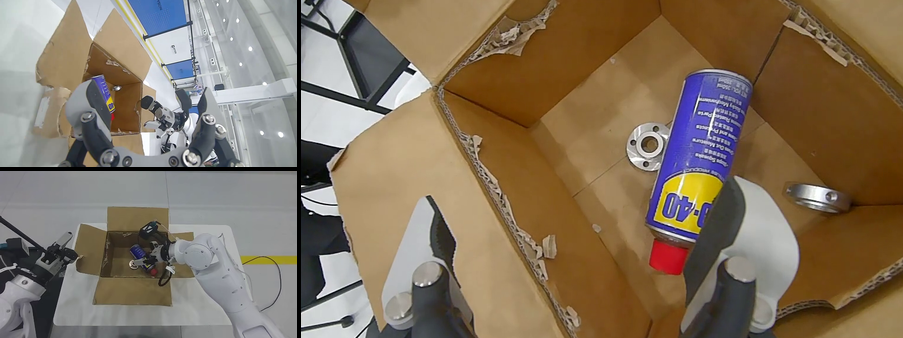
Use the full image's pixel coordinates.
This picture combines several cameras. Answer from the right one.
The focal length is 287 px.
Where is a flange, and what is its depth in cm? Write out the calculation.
Pixel: (648, 147)
Edge pixels: (639, 169), (652, 122)
Apparent size = √((652 - 639)² + (169 - 122)²) = 49 px
Real size ≈ 5.6 cm
Distance from the camera = focal length × real size / apparent size = 287 × 5.6 / 49 = 32.8 cm
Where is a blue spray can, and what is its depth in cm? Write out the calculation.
Pixel: (697, 152)
Edge pixels: (665, 273), (724, 70)
Apparent size = √((724 - 665)² + (273 - 70)²) = 211 px
Real size ≈ 19.8 cm
Distance from the camera = focal length × real size / apparent size = 287 × 19.8 / 211 = 26.9 cm
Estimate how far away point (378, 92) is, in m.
0.747
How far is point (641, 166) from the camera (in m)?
0.331
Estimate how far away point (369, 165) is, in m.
0.238
